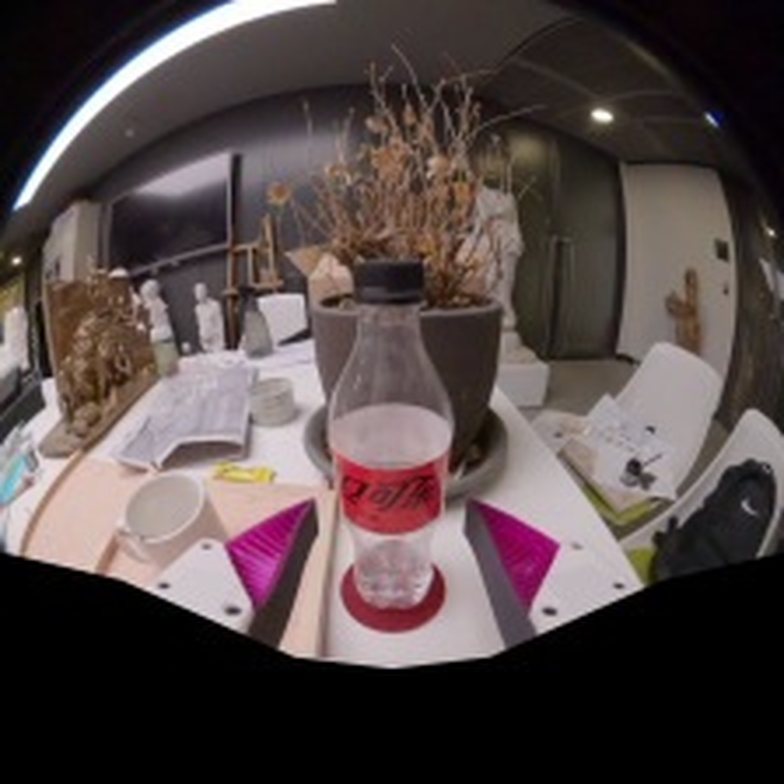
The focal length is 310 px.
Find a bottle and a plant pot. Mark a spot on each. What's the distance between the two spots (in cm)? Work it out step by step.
Bottle: pixel (390, 411), depth: about 12.1 cm
Plant pot: pixel (460, 348), depth: about 27.6 cm
Gap across the image: about 7.8 cm
Depth gap = 27.6 - 12.1 = 15.5 cm
Total distance = sqrt(gap across the image^2 + depth gap^2) = sqrt(7.8^2 + 15.5^2) = 17.4 cm
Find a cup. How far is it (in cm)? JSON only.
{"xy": [166, 516], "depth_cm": 21.6}
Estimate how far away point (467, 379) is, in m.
0.297
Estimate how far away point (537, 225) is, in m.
2.384
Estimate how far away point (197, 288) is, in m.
1.851
